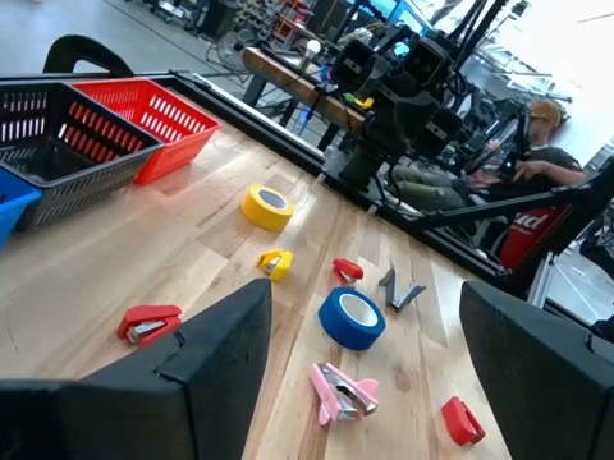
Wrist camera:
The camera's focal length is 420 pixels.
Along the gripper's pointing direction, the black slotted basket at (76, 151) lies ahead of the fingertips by 29.6 cm.
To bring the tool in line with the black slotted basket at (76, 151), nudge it left.
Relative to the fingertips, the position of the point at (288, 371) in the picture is lower.
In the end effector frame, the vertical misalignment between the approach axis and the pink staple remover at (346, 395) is 17.0 cm down.
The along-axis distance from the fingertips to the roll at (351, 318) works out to 24.2 cm.
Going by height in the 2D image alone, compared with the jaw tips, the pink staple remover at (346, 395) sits lower.
